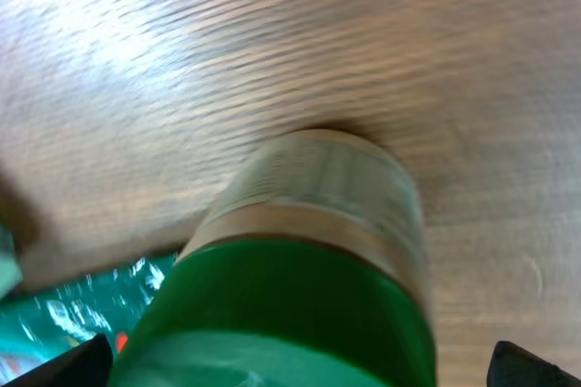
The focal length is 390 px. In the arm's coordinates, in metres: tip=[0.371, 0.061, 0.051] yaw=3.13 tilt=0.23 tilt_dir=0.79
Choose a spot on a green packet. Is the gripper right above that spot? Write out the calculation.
Green packet: at (34, 326)
Spot straight below the gripper: (328, 217)
Error right in the image ≈ -0.155 m
Error up in the image ≈ -0.086 m
Image right, in the arm's axes = (cos(yaw), sin(yaw)) = (cos(3.13), sin(3.13)) = (-1.000, 0.012)
Image up, in the arm's axes = (-sin(yaw), cos(yaw)) = (-0.012, -1.000)
Move = error right × image right + error up × image up = -0.155 × (-1.000, 0.012) + (-0.086) × (-0.012, -1.000) = (0.156, 0.084) m
Target = tip + move = (0.371, 0.061) + (0.156, 0.084) = (0.527, 0.145) m
Length of the move = √(0.156² + 0.084²) = 0.177 m
Lined up (within 0.02 m)? 0.177 ≥ 0.02, so no
